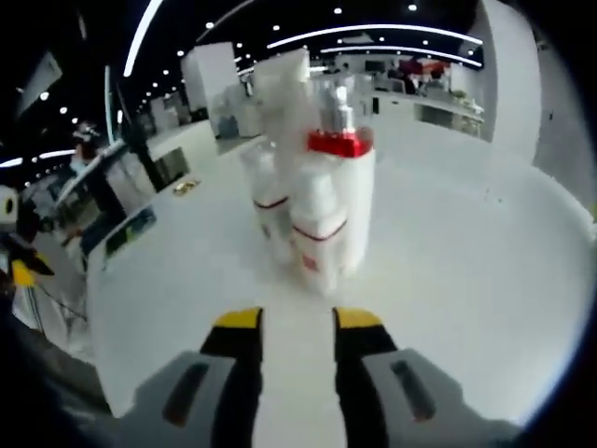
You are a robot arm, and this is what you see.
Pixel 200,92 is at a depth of 308.4 cm.
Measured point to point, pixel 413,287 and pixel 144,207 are 55.3 cm apart.
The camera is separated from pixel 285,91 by 10.7 cm.
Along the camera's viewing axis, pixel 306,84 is 10.0 cm out.
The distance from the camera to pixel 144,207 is 37.7 cm.
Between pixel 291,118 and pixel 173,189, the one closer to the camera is pixel 291,118.
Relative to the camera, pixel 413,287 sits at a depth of 16.0 cm.
